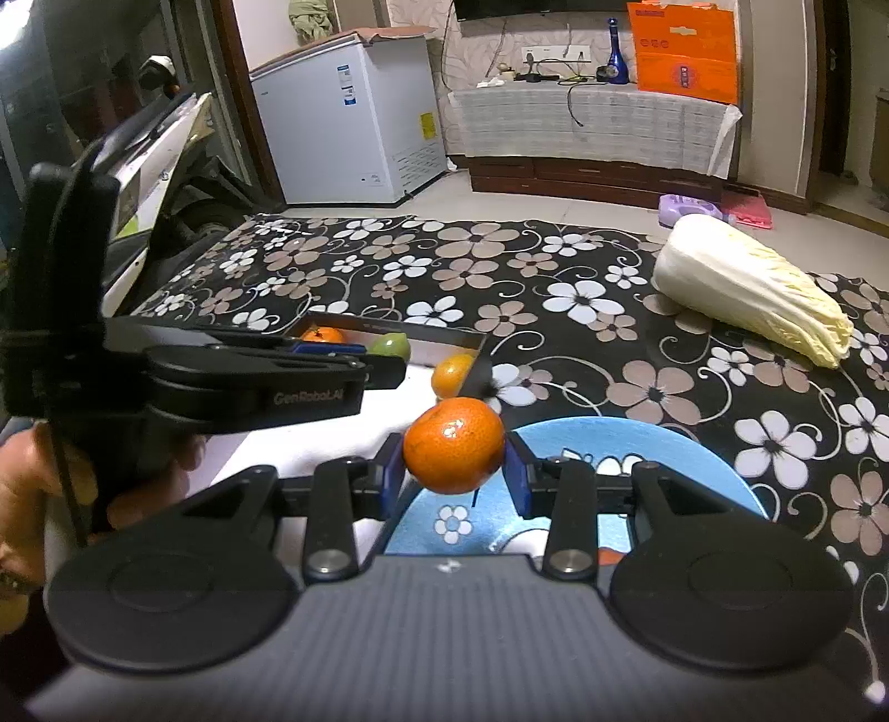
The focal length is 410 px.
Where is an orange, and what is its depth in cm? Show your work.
Position in the image: (453, 447)
Endpoints: (416, 479), (494, 412)
Apparent size = √((494 − 416)² + (479 − 412)²) = 103 px
True size ≈ 3.4 cm
Distance = focal length × true size / apparent size = 410 × 3.4 / 103 = 13.5 cm
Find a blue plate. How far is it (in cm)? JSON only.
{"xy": [694, 461], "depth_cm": 20.1}
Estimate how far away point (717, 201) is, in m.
1.356
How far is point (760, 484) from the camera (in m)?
0.203
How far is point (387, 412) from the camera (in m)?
0.307
